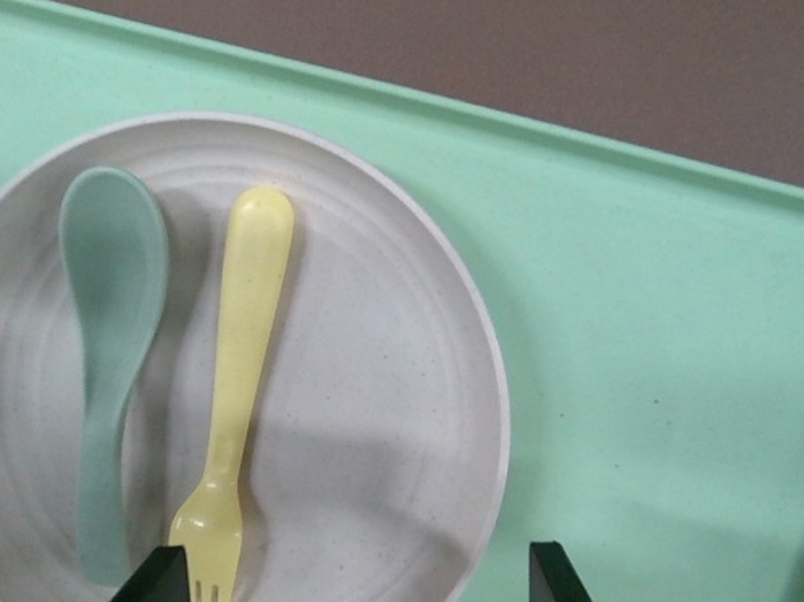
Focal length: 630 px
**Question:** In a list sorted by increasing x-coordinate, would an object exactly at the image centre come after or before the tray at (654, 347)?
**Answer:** before

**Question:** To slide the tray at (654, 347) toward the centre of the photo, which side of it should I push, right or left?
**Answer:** right

